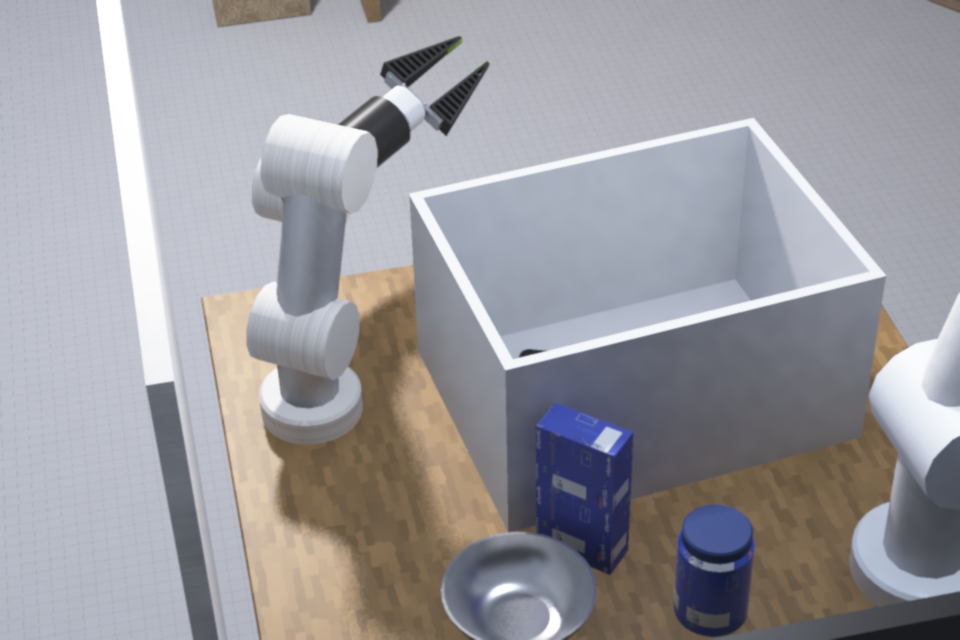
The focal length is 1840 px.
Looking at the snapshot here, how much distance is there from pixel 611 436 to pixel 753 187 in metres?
0.45

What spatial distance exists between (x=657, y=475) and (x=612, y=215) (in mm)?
317

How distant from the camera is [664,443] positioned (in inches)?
73.13

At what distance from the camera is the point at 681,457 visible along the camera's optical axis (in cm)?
187.9

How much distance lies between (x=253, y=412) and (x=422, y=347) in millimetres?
202

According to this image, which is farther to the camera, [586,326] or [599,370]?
[586,326]

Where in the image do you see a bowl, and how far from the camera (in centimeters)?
(518,588), 179.7 centimeters

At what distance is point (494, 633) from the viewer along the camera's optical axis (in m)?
1.75

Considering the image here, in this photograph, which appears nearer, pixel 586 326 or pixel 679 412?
pixel 679 412

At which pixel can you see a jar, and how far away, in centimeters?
(714, 570), 168.5 centimeters

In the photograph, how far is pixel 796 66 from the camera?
416.2 centimetres

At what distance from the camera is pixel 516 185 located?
196.6cm

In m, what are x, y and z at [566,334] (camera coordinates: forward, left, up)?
(2.093, -0.099, -0.017)

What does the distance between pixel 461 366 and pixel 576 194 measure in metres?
0.25

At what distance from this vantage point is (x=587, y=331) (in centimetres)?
209.6

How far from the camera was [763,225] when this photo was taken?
2047mm

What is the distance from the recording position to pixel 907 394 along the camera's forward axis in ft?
5.45

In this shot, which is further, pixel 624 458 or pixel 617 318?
pixel 617 318

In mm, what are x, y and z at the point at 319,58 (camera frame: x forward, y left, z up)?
(4233, 370, 603)
